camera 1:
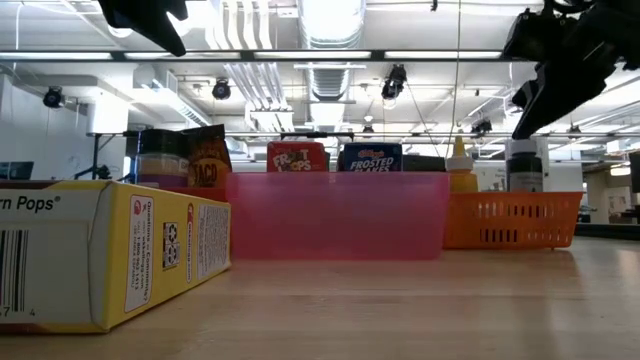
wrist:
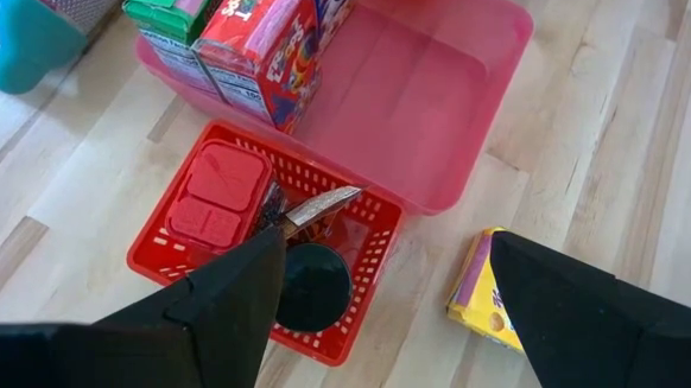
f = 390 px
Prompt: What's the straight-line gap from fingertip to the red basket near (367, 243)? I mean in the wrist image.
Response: About 195 millimetres

